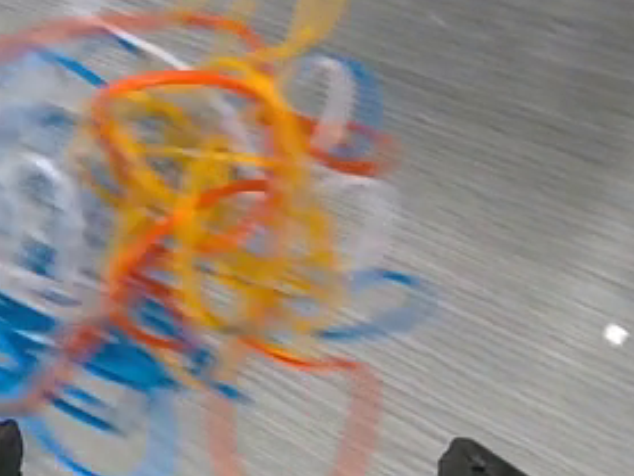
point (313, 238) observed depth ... 11.1 in
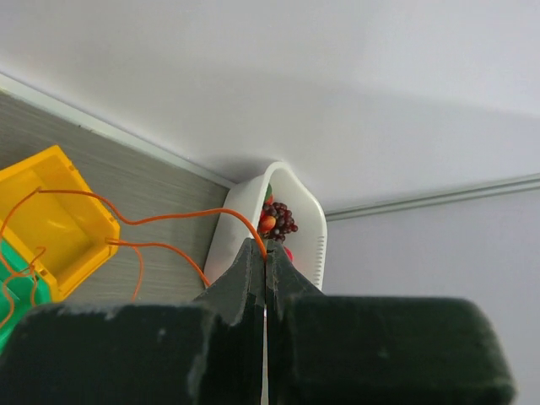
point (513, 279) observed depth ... 30.5 in
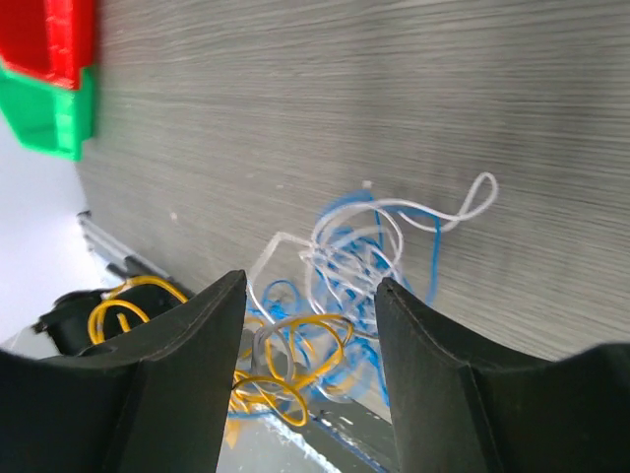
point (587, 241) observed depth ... 6.3 in
